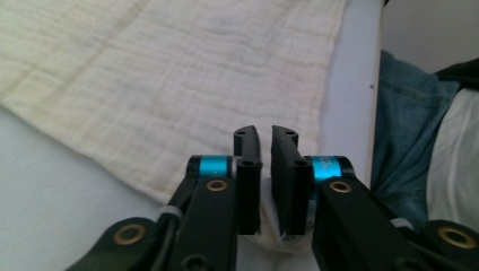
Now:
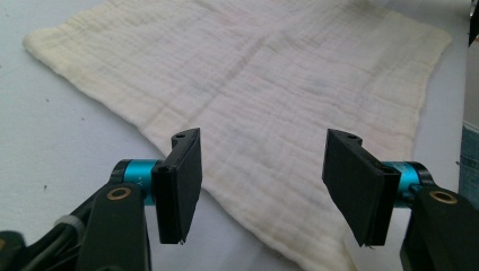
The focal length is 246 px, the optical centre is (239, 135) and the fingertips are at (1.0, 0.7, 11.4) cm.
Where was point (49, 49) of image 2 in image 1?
out of view
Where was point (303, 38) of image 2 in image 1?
out of view
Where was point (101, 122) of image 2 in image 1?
out of view
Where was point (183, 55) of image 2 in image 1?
[59, 8]
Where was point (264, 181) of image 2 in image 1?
[161, 135]
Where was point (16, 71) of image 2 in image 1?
out of view
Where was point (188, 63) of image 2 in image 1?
[65, 17]
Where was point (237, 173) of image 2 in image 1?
[128, 131]
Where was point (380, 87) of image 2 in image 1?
[293, 20]
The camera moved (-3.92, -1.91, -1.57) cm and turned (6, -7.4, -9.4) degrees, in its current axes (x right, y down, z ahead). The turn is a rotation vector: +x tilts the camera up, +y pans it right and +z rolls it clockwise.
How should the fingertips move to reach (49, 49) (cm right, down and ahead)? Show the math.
In image 1: out of view, so can't triangulate
Depth by eye ≈ 19.6 cm
Right of the camera ≈ -15.4 cm
Down from the camera ≈ -6.9 cm
From the fingertips = (right, down, depth) - fingertips = (-15.4, -6.9, 19.6) - (1.0, 0.7, 11.4) = (-16.4, -7.6, 8.2) cm
Is that point where the fingertips would close? no
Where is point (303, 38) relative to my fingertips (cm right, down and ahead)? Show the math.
In image 1: out of view, so can't triangulate
Depth by eye ≈ 23.7 cm
Right of the camera = (x - centre x) × depth / focal length = (303 - 239) × 23.7 / 246 = 6.2 cm
Down from the camera = (y - centre y) × depth / focal length = (38 - 135) × 23.7 / 246 = -9.3 cm
From the fingertips = (right, down, depth) - fingertips = (6.2, -9.3, 23.7) - (1.0, 0.7, 11.4) = (5.2, -10.0, 12.3) cm
Is that point where the fingertips would close? no
